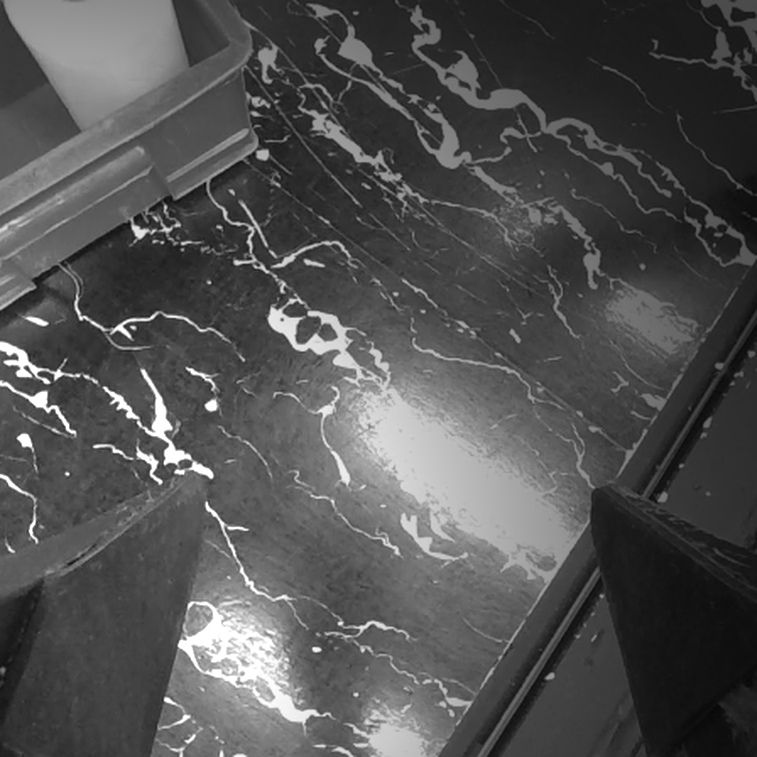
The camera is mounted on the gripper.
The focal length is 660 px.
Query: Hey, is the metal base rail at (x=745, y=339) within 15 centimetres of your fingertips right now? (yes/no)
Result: No
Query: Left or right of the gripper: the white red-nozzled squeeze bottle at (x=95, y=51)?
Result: Left
